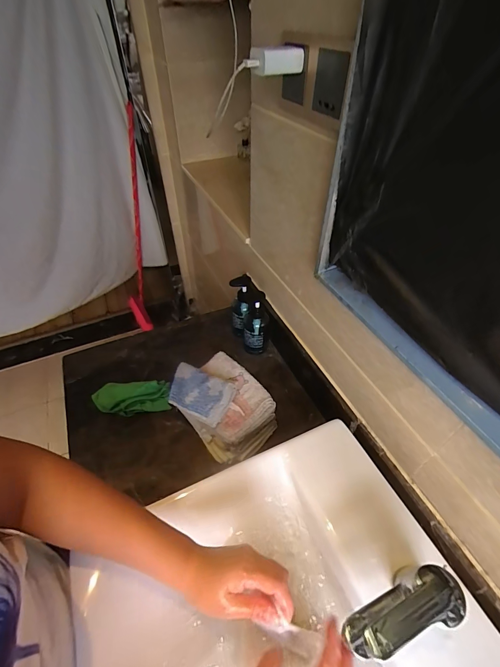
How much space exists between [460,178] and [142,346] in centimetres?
73.5

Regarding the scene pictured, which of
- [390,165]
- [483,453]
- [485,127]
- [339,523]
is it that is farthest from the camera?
[339,523]

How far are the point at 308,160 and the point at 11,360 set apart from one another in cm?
186.3

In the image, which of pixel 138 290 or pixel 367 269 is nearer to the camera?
pixel 367 269

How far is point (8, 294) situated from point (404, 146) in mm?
1565

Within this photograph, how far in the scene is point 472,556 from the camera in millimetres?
430

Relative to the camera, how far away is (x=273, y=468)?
1.573ft

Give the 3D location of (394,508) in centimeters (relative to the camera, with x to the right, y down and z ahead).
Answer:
(20.1, 24.3, 44.4)

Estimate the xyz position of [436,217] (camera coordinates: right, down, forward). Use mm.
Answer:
(192, -119, 329)

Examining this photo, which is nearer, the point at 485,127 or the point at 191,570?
the point at 485,127

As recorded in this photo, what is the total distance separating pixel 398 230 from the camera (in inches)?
14.23

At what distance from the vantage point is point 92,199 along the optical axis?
1.173 metres

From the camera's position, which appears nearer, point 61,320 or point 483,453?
point 483,453

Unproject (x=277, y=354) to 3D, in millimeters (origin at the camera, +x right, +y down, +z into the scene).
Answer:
(69, 54, 809)

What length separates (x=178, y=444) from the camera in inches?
25.30

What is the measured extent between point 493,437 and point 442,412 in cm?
8.8

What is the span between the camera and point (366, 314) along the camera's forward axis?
433 mm

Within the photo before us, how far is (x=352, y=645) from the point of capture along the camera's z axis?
31.6 centimetres

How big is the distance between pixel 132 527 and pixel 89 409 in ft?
1.371

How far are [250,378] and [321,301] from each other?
20.5 centimetres

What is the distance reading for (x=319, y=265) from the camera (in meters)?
0.491

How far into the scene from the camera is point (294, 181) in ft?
1.831

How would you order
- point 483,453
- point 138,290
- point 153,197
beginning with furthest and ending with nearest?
point 138,290 > point 153,197 > point 483,453
